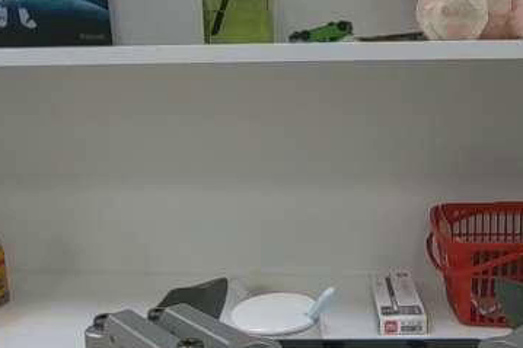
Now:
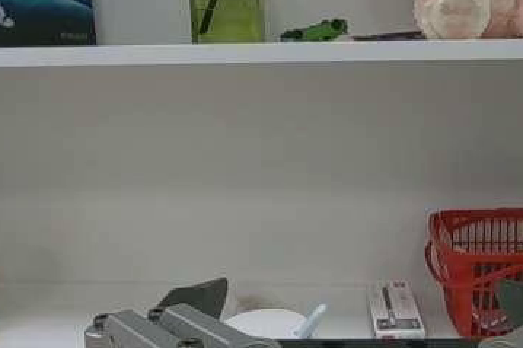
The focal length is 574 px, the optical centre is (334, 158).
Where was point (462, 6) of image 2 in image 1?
[461, 9]
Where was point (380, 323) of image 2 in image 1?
[384, 310]
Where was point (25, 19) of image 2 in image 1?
[47, 21]
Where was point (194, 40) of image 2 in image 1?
[206, 40]
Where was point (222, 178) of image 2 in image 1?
[231, 172]
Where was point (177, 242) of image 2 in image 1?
[188, 234]
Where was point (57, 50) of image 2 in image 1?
[81, 50]
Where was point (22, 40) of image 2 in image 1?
[44, 40]
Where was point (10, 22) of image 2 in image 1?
[33, 23]
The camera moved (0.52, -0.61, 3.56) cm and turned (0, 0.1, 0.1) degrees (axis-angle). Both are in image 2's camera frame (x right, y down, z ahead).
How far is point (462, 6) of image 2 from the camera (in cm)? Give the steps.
In image 1: (461, 9)
Lens distortion: small
With the camera's turn undone = (461, 9) rotated by (0, -0.1, -0.1) degrees = (460, 9)
Parallax in y = 9 − 6 = 3 px, too small to triangulate
Depth ≈ 54.7 cm
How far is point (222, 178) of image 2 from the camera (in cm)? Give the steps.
In image 1: (231, 172)
Lens distortion: small
With the camera's turn undone = (231, 172) rotated by (0, -0.1, -0.1) degrees = (230, 172)
Parallax in x = 230 − 222 = 8 px, too small to triangulate
Depth ≈ 81.3 cm
